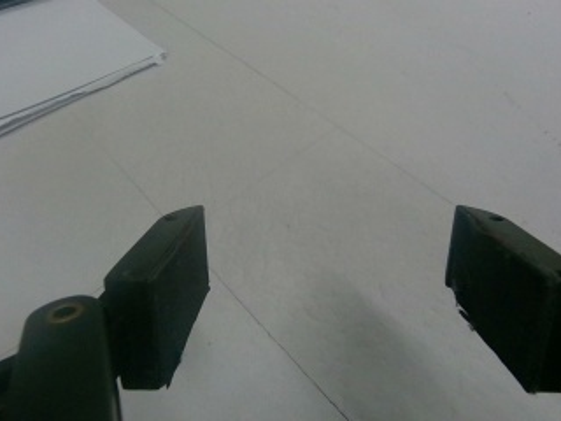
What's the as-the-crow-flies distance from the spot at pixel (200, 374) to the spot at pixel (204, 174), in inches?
about 3.3 inches
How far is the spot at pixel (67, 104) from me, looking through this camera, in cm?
about 19.7 centimetres
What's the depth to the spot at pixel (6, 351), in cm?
about 12.6 centimetres
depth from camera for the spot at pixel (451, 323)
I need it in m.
about 0.129 metres
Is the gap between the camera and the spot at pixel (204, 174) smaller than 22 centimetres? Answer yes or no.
yes
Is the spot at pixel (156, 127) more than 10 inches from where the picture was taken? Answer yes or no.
no
